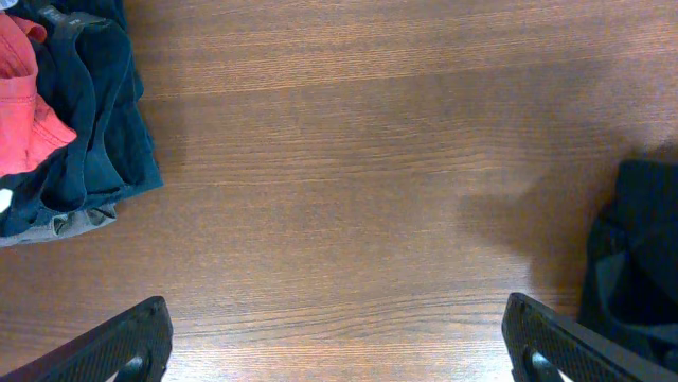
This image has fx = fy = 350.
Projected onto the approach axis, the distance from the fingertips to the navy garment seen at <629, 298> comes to 18 cm.
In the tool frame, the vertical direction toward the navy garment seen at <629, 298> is down.
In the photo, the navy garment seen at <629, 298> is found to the right of the gripper.
